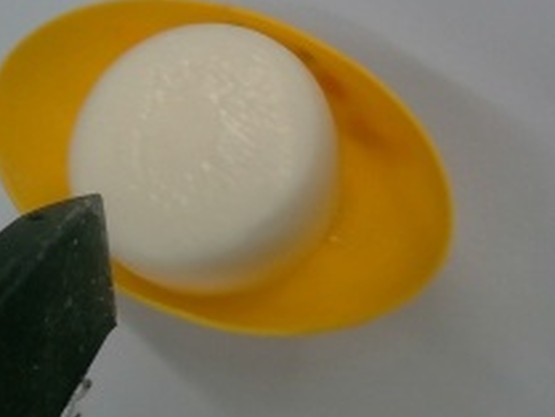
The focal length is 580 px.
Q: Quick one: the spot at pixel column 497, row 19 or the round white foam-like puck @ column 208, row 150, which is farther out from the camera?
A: The spot at pixel column 497, row 19 is deeper.
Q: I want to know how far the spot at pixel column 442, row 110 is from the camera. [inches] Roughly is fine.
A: Its depth is about 7 inches.
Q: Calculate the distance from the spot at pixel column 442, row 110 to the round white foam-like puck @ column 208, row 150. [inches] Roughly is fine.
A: approx 3 inches
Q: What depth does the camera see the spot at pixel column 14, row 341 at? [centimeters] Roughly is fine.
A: Roughly 7 centimeters.
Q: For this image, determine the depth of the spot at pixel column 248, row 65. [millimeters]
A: I'd estimate 157 millimeters.
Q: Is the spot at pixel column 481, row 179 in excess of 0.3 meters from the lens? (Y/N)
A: N
